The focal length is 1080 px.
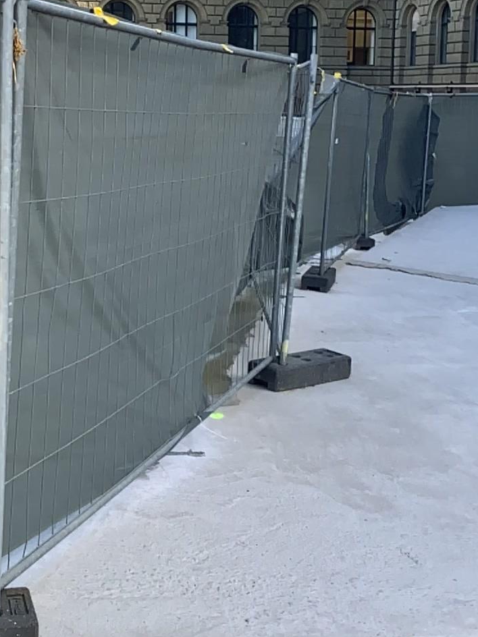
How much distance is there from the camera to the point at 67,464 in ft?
14.0

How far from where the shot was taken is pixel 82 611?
3.64 metres

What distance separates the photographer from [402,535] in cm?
440

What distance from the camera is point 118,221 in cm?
458

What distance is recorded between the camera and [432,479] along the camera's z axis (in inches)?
197
